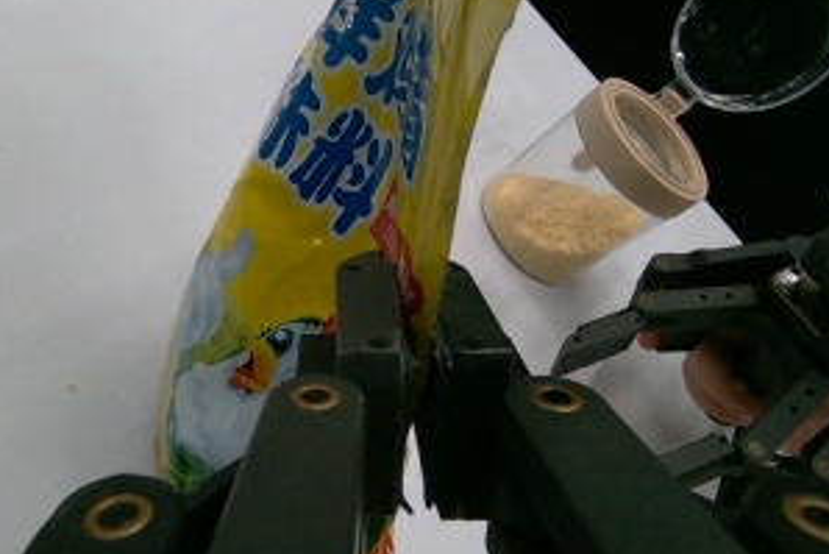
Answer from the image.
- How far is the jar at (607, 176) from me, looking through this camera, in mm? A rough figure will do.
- around 299 millimeters
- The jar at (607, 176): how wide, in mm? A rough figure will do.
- around 72 millimeters
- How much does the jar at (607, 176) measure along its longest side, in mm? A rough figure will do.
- around 117 millimeters
